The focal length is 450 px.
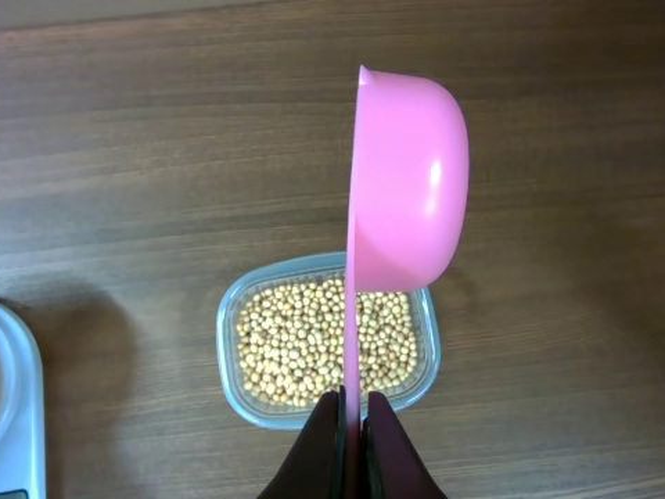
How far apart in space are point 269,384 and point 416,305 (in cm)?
12.7

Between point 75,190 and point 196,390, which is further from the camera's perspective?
point 75,190

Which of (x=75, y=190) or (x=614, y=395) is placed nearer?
(x=614, y=395)

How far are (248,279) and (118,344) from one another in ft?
0.499

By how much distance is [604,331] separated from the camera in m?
0.399

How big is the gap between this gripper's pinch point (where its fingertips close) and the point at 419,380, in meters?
0.246

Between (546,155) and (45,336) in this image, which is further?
(546,155)

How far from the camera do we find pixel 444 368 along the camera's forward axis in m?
0.393

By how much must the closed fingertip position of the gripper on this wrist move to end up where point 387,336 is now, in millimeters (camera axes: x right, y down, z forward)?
(40, 34, 262)

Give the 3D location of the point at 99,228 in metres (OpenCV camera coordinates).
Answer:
(-0.213, -0.020, 0.420)

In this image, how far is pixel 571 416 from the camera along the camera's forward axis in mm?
384

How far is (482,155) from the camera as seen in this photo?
435 millimetres

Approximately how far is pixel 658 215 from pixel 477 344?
22.6 cm

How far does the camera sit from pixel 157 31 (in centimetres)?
46.2

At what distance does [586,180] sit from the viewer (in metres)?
0.430

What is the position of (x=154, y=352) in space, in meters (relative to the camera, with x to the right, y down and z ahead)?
(-0.154, 0.090, 0.397)

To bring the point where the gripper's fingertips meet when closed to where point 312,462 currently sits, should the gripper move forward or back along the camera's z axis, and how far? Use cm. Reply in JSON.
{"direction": "back", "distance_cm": 3.1}

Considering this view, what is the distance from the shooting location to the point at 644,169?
433 millimetres

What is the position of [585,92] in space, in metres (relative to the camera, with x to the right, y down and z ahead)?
(0.263, -0.163, 0.450)

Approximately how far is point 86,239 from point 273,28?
27.6cm

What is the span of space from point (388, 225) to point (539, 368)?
1.133 ft

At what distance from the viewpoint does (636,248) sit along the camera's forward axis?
416 mm

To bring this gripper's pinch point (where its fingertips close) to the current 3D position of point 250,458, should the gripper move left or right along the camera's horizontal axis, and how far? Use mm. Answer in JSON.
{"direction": "left", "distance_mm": 73}

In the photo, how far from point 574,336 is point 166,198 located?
0.397 metres

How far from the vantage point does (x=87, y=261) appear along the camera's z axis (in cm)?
41.3
